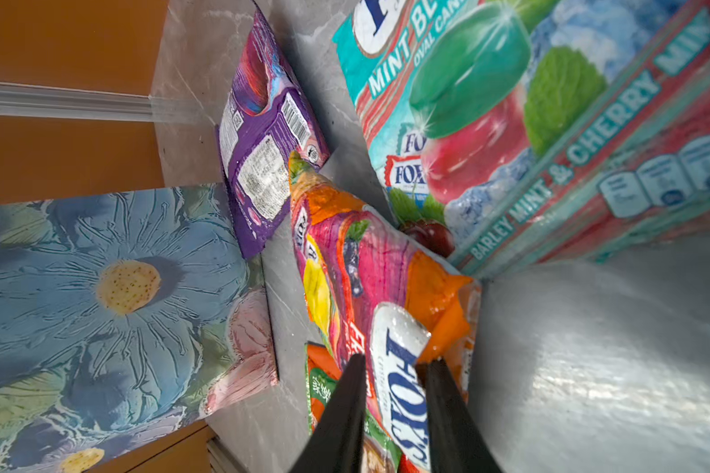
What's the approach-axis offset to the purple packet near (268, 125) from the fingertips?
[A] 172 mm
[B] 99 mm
[A]
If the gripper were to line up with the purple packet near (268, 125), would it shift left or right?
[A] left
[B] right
[A]
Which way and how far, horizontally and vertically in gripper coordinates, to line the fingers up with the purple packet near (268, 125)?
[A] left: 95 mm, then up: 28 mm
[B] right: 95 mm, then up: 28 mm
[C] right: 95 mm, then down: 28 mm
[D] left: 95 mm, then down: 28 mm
[A]
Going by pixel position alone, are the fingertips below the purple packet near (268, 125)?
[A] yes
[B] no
[A]
